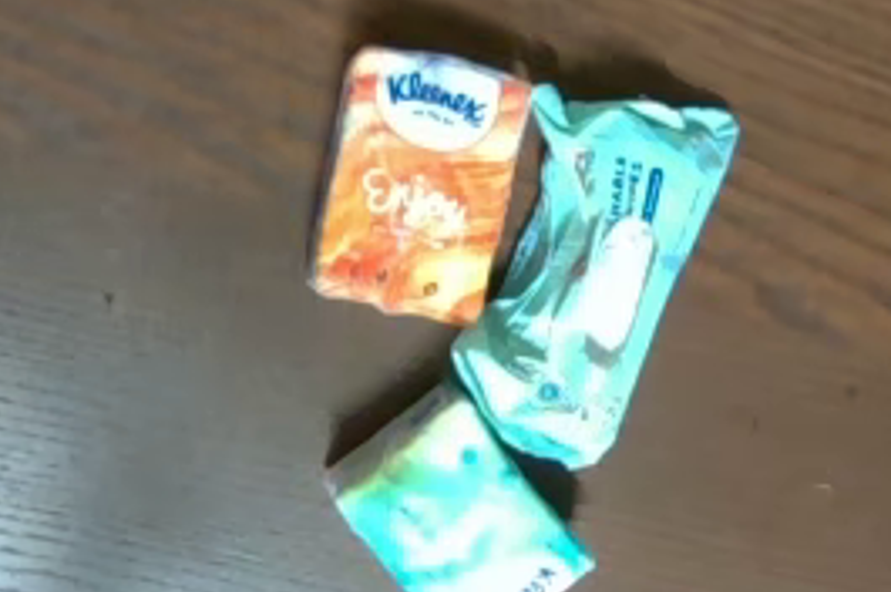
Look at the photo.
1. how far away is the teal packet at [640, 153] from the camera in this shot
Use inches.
about 12.7 inches
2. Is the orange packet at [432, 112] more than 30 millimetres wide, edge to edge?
yes
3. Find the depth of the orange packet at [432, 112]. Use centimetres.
about 31.0 centimetres
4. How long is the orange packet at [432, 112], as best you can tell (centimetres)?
about 7.4 centimetres
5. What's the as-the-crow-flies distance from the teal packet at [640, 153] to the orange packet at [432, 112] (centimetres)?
about 6.4 centimetres
